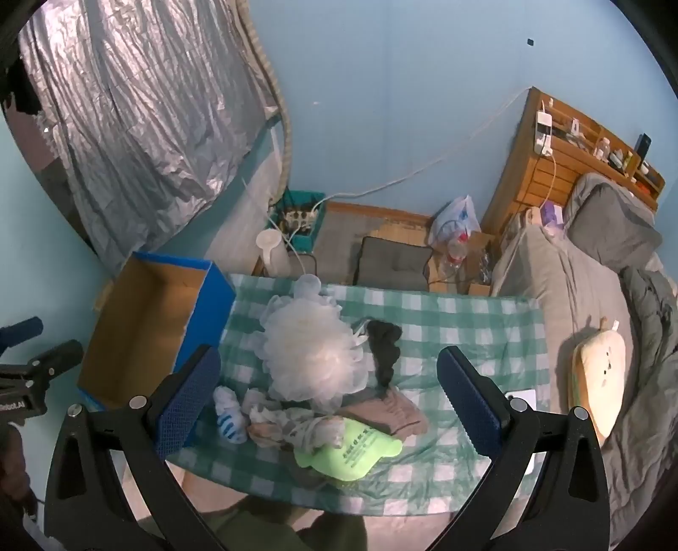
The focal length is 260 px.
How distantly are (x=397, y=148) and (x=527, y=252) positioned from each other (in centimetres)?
74.9

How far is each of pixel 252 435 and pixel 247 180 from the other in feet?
3.46

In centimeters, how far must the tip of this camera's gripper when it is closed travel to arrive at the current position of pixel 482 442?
8.6

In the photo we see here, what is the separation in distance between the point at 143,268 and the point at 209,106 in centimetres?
54.3

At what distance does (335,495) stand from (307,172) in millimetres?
1393

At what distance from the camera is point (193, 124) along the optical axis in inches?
22.81

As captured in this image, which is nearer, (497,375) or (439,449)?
(439,449)

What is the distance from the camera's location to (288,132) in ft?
3.55

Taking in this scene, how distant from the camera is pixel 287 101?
1003mm

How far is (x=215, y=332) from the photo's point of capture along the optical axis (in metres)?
0.42

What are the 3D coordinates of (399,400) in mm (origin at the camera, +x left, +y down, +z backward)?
(-94, 166, -307)

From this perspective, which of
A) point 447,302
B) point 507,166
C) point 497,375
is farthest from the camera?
point 507,166

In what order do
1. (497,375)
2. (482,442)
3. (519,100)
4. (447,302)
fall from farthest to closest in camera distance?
(519,100) > (447,302) > (497,375) > (482,442)

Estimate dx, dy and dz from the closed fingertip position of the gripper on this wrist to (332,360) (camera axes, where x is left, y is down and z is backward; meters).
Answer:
(-0.005, 0.073, -0.193)

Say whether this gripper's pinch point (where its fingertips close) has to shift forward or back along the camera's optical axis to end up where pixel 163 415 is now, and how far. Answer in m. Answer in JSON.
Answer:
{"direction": "back", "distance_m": 0.071}

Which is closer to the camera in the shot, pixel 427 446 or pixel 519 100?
pixel 427 446

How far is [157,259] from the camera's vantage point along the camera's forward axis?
1.373ft

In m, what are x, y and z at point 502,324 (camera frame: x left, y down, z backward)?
(-0.323, 0.092, -0.399)

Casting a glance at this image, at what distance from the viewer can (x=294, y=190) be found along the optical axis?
1.48 metres

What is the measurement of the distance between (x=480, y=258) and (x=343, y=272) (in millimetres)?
682

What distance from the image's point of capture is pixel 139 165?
0.47 meters

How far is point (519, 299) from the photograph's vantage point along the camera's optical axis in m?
0.42

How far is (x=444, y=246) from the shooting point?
1.20m

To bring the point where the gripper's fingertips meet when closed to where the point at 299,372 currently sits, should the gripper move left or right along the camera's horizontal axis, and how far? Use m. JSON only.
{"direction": "left", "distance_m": 0.037}

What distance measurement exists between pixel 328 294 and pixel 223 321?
198 mm

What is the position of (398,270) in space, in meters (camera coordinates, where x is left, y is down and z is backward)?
(-0.278, -0.015, -1.014)

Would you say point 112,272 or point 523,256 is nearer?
point 112,272
